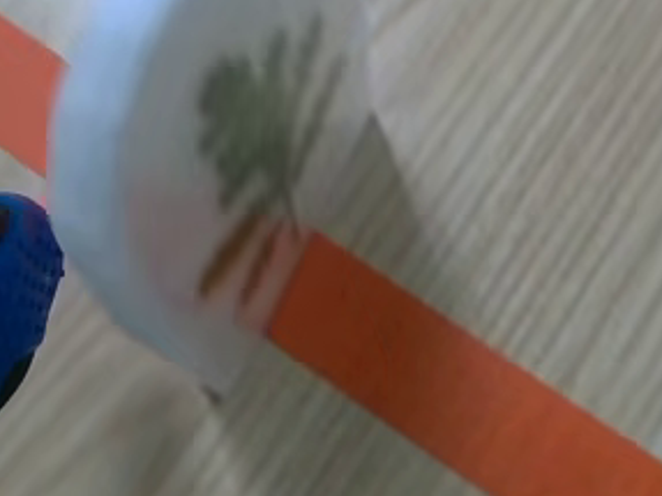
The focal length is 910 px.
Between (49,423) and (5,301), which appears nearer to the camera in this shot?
(5,301)

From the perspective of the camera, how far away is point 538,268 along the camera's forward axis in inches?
6.34

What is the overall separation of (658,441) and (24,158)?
0.126 m

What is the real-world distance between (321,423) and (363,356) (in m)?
0.014

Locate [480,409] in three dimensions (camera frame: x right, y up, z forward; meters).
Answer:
(0.026, -0.028, 0.157)

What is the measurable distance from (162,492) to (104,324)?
3.2cm

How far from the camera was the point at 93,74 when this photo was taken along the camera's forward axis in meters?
0.090

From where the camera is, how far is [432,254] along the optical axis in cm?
16.3

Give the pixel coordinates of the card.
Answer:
(217,141)

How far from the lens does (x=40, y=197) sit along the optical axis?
17.3 centimetres

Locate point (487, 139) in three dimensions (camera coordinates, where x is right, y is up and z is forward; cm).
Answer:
(2.9, 2.0, 16.7)

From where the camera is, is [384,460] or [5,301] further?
[384,460]

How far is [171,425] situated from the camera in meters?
0.161

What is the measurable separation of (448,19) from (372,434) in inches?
3.12

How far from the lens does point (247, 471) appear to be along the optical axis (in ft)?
0.519

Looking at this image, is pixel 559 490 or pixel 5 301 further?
pixel 559 490

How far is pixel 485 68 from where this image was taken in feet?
0.558

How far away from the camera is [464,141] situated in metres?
0.167
